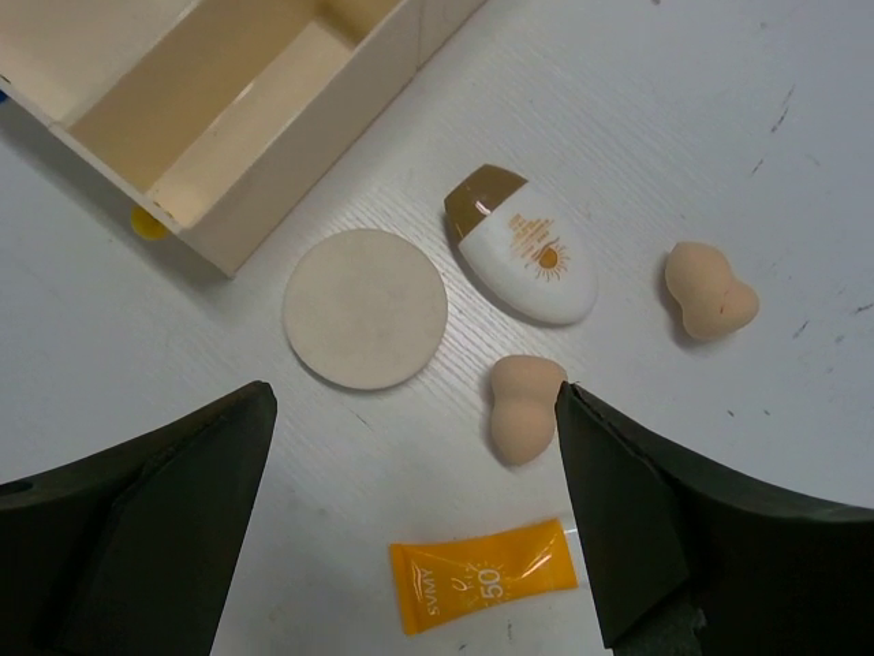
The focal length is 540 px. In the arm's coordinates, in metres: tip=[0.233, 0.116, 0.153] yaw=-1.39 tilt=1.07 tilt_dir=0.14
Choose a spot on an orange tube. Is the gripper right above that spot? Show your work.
Orange tube: at (451, 580)
Spot straight below the gripper: (407, 415)
Offset right in the image ≈ 0.022 m
Offset up in the image ≈ -0.080 m
Image right, in the arm's axes = (cos(yaw), sin(yaw)) = (cos(-1.39), sin(-1.39)) = (0.180, -0.984)
Image up, in the arm's axes = (-sin(yaw), cos(yaw)) = (0.984, 0.180)
Move = offset right × image right + offset up × image up = 0.022 × (0.180, -0.984) + (-0.080) × (0.984, 0.180) = (-0.075, -0.036) m
Target = tip + move = (0.233, 0.116) + (-0.075, -0.036) = (0.158, 0.080) m
Distance to move = √((-0.075)² + (-0.036)²) = 0.083 m
Lined up (within 0.02 m)? 0.083 ≥ 0.02, so no
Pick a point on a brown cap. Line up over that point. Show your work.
Brown cap: at (489, 185)
Spot straight below the gripper: (407, 415)
Offset right in the image ≈ 0.042 m
Offset up in the image ≈ 0.123 m
Image right, in the arm's axes = (cos(yaw), sin(yaw)) = (cos(-1.39), sin(-1.39)) = (0.180, -0.984)
Image up, in the arm's axes = (-sin(yaw), cos(yaw)) = (0.984, 0.180)
Move = offset right × image right + offset up × image up = 0.042 × (0.180, -0.984) + 0.123 × (0.984, 0.180) = (0.129, -0.019) m
Target = tip + move = (0.233, 0.116) + (0.129, -0.019) = (0.362, 0.097) m
Distance to move = √(0.129² + (-0.019)²) = 0.130 m
Lined up to begin with (within 0.02 m)? 0.130 ≥ 0.02, so no
